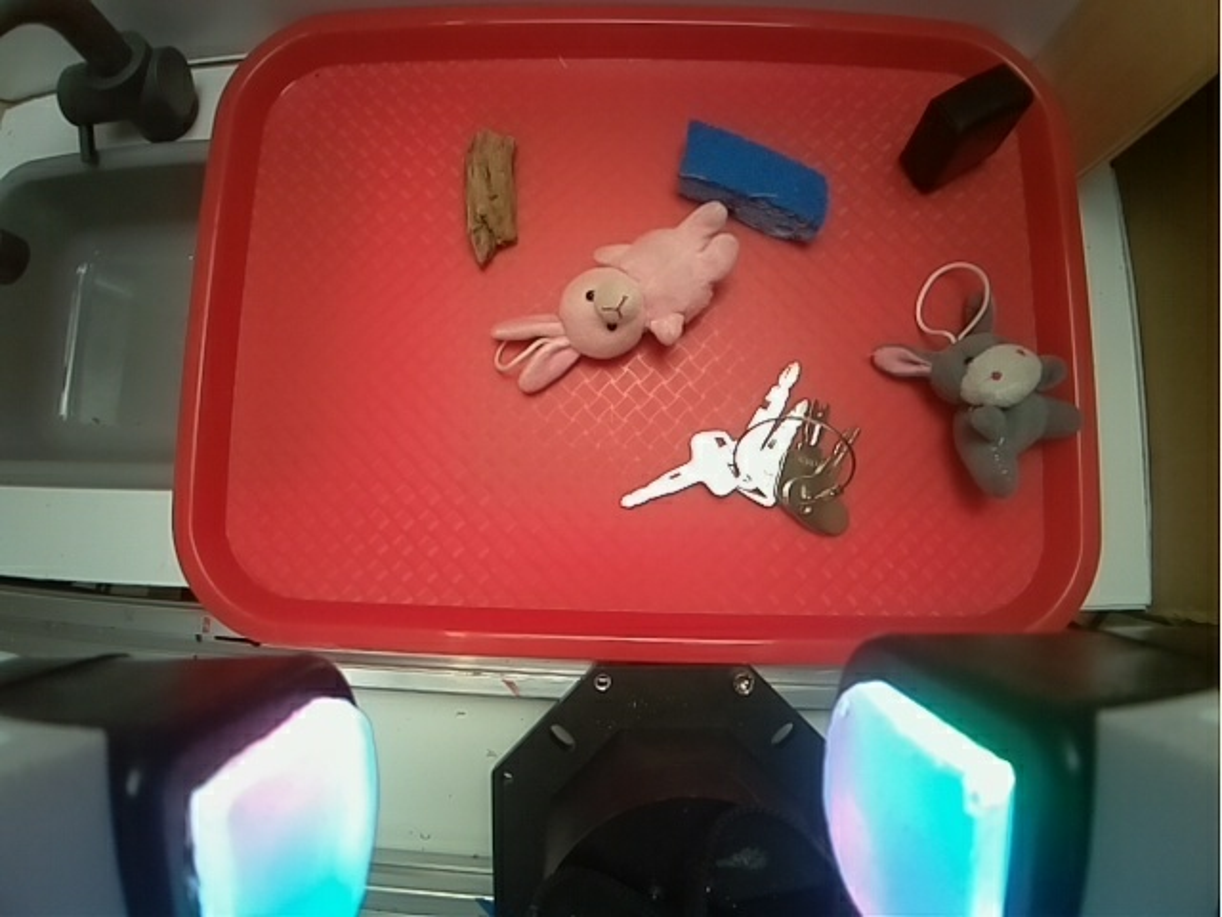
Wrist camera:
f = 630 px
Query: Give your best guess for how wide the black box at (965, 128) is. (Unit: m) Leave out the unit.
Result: 0.060
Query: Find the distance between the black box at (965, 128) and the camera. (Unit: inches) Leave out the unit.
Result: 9.7
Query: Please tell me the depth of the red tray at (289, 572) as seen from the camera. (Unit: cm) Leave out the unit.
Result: 28.1
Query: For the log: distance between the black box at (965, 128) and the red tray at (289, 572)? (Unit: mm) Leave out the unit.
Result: 348
